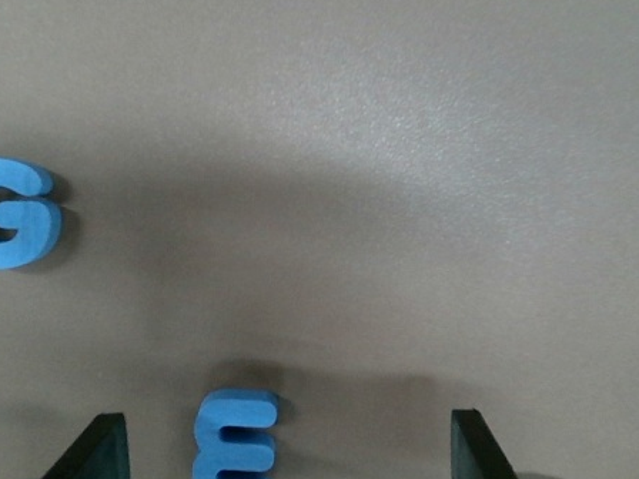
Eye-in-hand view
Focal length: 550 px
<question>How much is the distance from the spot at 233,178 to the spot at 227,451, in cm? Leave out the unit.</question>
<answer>8.0</answer>
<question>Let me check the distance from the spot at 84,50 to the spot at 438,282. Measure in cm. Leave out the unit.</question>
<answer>12.4</answer>
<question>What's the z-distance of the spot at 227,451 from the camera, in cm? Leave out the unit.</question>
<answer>16.5</answer>
